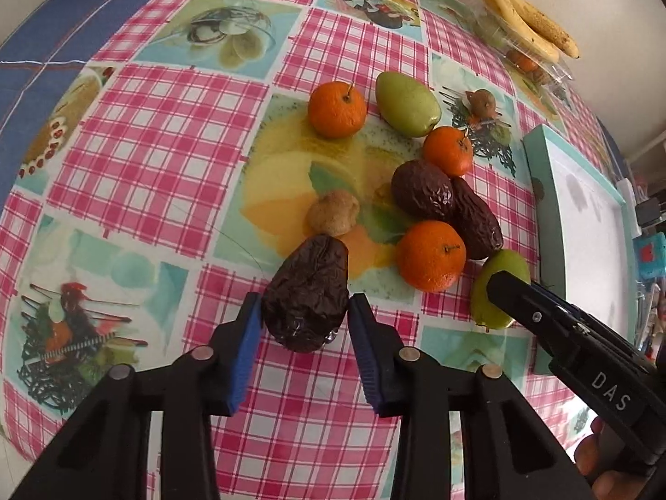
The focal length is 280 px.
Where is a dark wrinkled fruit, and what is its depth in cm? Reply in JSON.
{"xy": [306, 297], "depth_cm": 11.1}
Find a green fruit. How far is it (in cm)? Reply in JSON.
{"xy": [406, 103], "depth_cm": 15.3}
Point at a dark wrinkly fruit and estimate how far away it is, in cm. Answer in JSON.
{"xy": [421, 189], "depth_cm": 13.7}
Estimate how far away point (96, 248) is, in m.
0.124
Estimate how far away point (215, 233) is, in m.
0.139
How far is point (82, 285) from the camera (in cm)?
11.7
